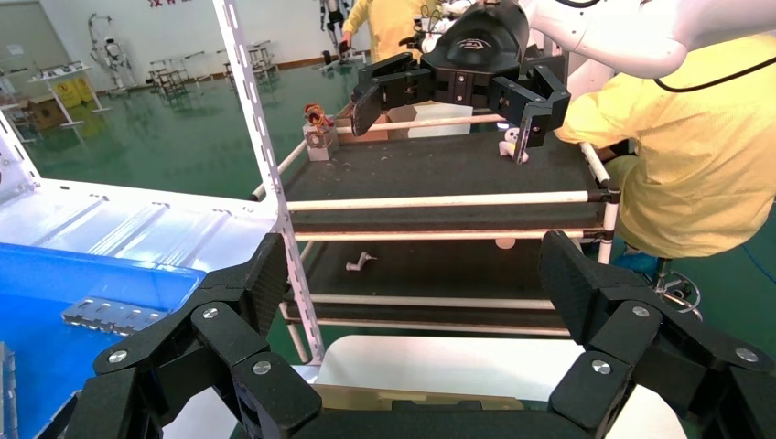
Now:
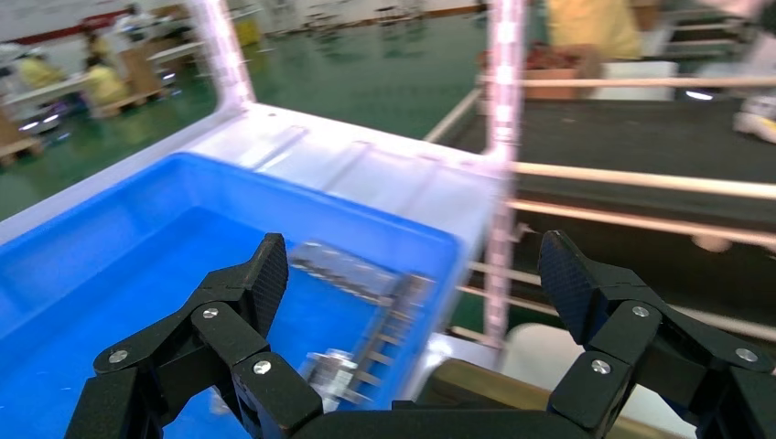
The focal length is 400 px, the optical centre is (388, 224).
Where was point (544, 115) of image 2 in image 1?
[366, 156]
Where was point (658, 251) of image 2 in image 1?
[470, 257]
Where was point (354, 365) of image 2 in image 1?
hidden
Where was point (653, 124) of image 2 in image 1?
[448, 155]
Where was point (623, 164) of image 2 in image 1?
[423, 190]
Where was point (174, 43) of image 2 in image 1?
out of view
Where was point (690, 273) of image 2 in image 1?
[493, 269]
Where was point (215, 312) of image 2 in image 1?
on the gripper
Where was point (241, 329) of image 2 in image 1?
on the gripper
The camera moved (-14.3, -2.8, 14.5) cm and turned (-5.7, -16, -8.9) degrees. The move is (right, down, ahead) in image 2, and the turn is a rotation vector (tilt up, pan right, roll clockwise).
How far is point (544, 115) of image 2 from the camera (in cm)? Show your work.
Match in image 1: (366, 156)
Lens distortion: small
Corrected for the turn = (366, 156) rotated by (5.7, 16, 8.9) degrees = (494, 118)
Parallax in x = 494 - 544 = -50 px
Pixels from centre = 494 - 388 = 106 px
Depth = (focal length × move right - pixels from centre × move ahead) / parallax = (400 × (-14.3) - 106 × 14.5) / (-50) = (-5720 - 1537) / (-50) = -7257 / (-50) = 145.1 cm
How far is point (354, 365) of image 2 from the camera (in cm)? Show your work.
Match in image 1: hidden, so can't triangulate
Depth by eye ≈ 31.4 cm
